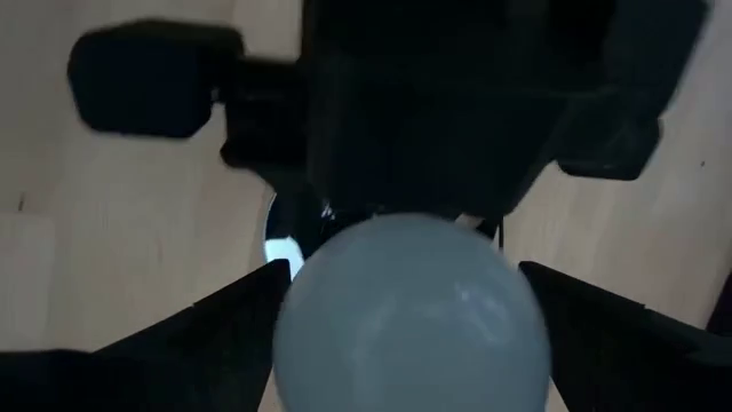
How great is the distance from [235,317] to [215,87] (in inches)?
2.58

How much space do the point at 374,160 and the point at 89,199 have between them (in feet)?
0.890

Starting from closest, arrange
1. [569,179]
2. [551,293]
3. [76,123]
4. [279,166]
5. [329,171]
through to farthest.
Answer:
[329,171]
[551,293]
[279,166]
[76,123]
[569,179]

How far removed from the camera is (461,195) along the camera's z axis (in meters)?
0.071

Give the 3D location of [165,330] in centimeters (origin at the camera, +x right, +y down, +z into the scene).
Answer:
(-3.6, 2.1, 6.4)

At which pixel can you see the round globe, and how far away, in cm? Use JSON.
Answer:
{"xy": [413, 309], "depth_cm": 7.5}

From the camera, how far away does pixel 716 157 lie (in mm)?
342

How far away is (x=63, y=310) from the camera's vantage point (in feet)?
0.877

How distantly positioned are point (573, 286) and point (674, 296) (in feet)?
1.276

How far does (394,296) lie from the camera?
0.075m

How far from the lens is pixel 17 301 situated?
0.261 meters

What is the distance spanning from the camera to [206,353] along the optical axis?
2.52 inches

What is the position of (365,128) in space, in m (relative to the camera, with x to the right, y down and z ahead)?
(-0.001, -0.013, 0.061)

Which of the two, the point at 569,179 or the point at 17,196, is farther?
the point at 569,179

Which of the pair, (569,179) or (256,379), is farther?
(569,179)

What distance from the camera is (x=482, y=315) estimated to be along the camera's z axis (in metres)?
0.076

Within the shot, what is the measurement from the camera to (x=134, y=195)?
26.0 centimetres

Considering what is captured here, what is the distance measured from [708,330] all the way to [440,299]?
1.519 ft
